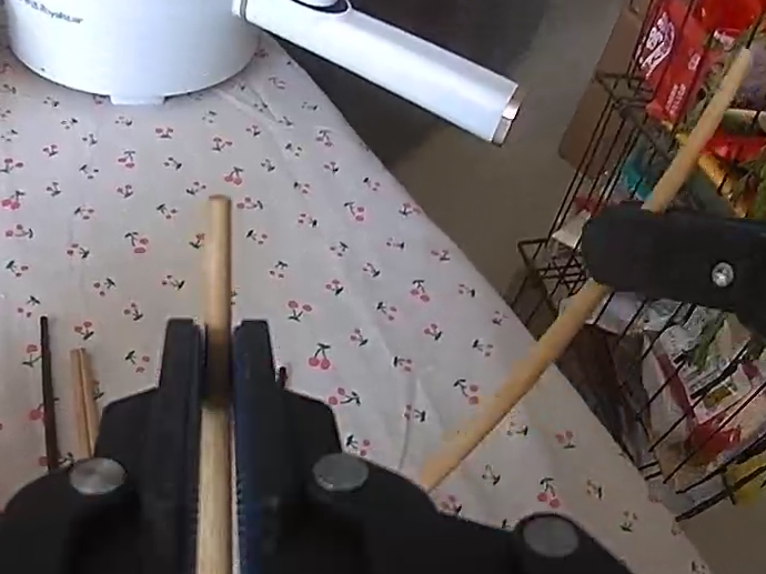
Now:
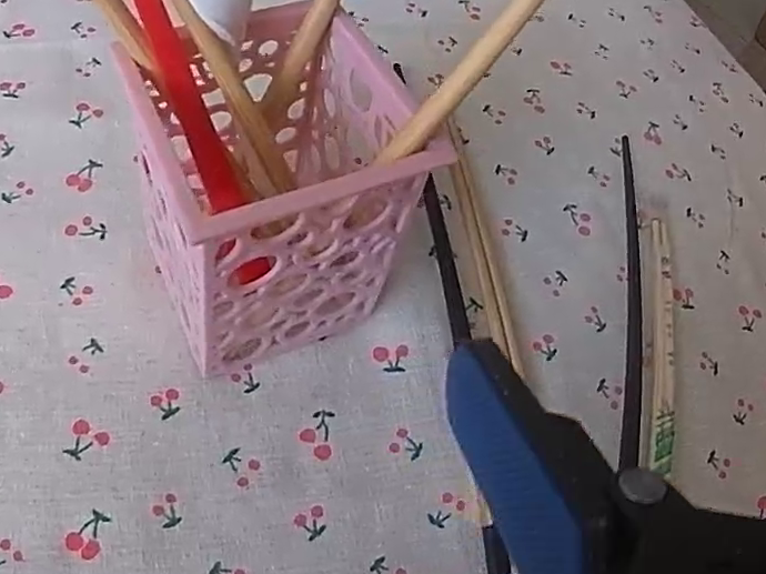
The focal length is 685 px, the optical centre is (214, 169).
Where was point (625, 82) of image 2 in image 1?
[299, 301]
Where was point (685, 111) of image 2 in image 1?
[368, 323]
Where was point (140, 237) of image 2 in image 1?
out of view
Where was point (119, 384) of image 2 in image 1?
out of view
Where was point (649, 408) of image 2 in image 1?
out of view
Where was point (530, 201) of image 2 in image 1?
hidden
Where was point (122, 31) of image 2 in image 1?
out of view
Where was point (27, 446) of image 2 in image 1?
out of view
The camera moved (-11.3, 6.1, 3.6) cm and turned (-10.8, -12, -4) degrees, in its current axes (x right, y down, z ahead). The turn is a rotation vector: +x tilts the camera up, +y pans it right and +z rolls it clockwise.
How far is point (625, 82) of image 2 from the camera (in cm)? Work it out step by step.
Same point in image 1: (299, 301)
Lens distortion: too large to triangulate
Depth by eye ≈ 34.9 cm
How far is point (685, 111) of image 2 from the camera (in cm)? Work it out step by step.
Same point in image 1: (368, 323)
Lens distortion: too large to triangulate
Depth by eye ≈ 33.6 cm
